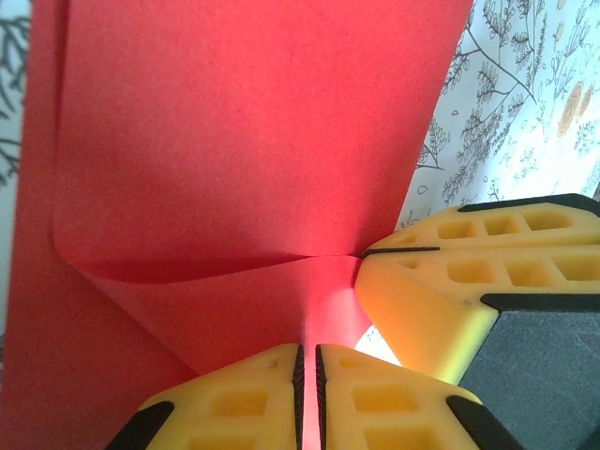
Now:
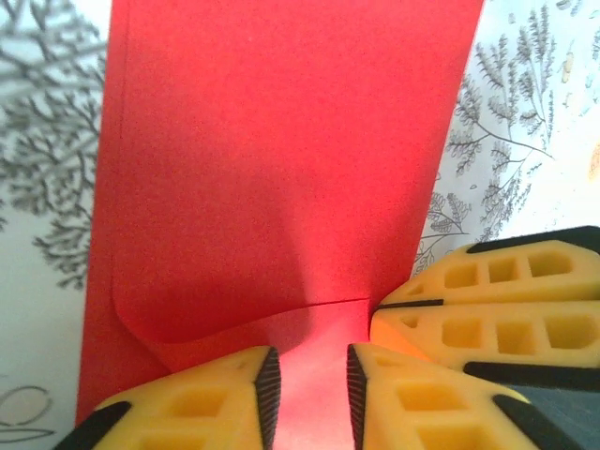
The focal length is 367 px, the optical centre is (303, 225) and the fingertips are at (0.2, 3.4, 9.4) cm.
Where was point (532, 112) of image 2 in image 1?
[525, 35]
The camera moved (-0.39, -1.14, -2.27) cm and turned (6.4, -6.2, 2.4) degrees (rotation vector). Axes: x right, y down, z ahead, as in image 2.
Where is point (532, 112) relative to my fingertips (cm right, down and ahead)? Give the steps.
In image 1: (525, 35)
Lens distortion: small
Corrected for the turn = (525, 35) rotated by (-6.4, 6.2, -2.4) degrees = (562, 63)
Parallax in y = 63 - 112 = -49 px
Pixels from centre = 63 - 225 = -162 px
Depth = (focal length * move down - pixels from centre * move ahead) / parallax = (367 * (-1.14) - (-162) * (-2.27)) / (-49) = (-418.38 - 367.74) / (-49) = -786.12 / (-49) = 16.0 cm
Right of the camera ≈ 10.2 cm
Down from the camera ≈ -5.0 cm
From the fingertips = (right, down, depth) - fingertips = (10.2, -5.0, 16.0) - (0.2, 3.4, 9.4) = (10.0, -8.4, 6.6) cm
Between the fingers? no
